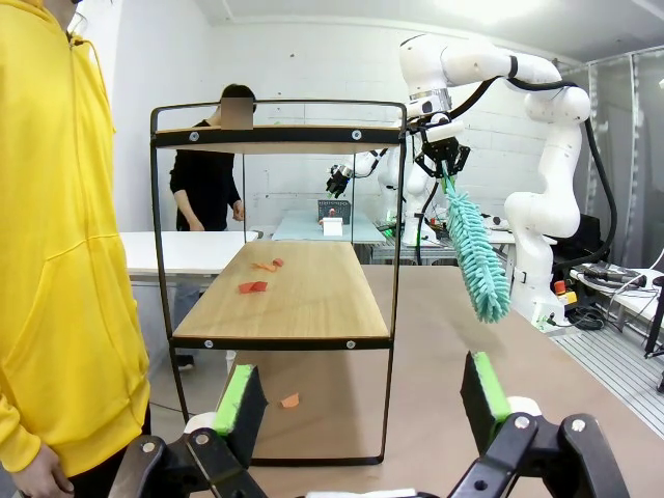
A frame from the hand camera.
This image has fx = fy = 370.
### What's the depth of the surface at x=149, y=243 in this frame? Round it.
138cm.

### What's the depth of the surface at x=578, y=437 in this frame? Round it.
8cm.

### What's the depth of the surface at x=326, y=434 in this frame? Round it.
42cm.

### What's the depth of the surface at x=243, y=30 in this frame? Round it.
311cm.

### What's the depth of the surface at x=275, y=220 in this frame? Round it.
362cm.

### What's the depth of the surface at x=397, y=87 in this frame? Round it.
341cm.

